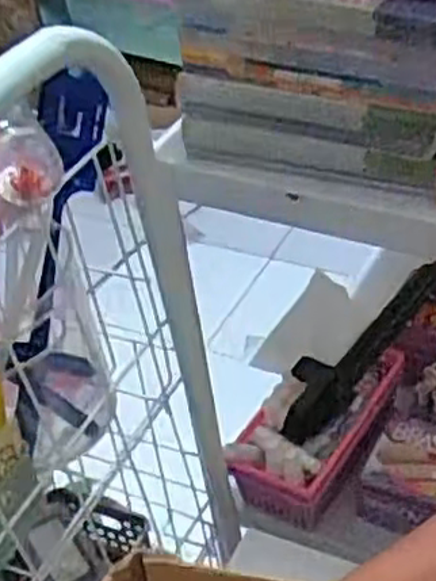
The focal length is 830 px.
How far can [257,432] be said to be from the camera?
957 mm

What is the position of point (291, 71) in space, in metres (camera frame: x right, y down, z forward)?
(0.053, -0.153, 0.611)

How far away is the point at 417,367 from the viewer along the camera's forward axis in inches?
38.64

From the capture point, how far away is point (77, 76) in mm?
571

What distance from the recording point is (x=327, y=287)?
3.300 ft

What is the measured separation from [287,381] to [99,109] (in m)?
0.475

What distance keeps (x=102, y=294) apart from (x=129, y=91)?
0.187 metres

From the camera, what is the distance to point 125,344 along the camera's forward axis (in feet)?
2.510

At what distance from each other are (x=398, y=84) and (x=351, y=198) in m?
0.090

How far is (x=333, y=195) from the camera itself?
0.636 metres

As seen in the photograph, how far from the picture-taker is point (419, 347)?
100.5cm

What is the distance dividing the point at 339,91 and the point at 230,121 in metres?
0.093

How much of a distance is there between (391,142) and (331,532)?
1.727 ft

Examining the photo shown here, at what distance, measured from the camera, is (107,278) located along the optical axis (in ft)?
2.369

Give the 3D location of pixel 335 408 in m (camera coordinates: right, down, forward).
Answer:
(0.134, 0.135, 0.945)

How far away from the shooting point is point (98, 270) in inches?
28.23

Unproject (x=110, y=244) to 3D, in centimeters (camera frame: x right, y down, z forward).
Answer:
(-8.5, -3.5, 69.9)

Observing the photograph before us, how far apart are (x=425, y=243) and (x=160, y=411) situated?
0.323 m
